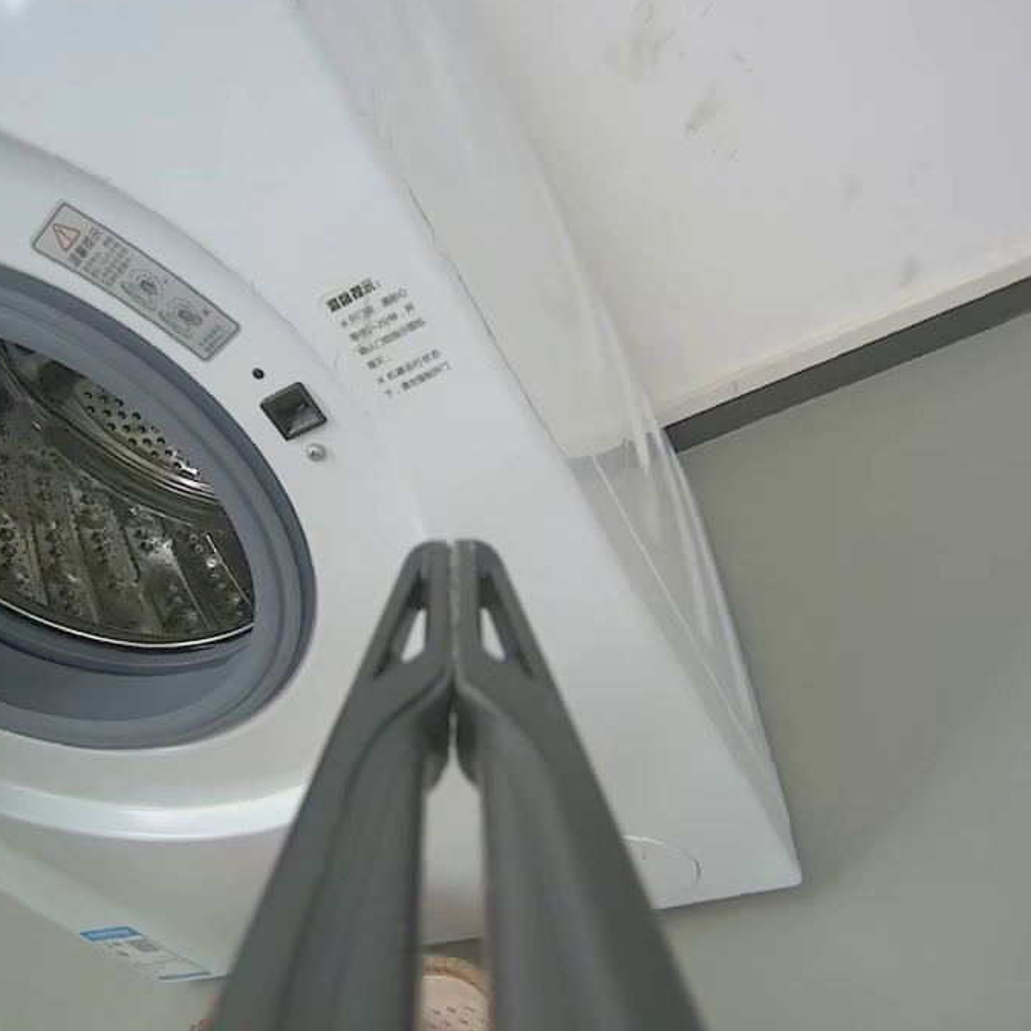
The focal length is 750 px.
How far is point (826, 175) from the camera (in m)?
0.774
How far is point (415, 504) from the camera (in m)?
0.341
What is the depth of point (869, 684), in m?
0.623
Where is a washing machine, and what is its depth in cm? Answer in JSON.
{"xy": [35, 317], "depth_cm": 32.2}
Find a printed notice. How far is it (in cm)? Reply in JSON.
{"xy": [375, 309], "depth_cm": 28.6}
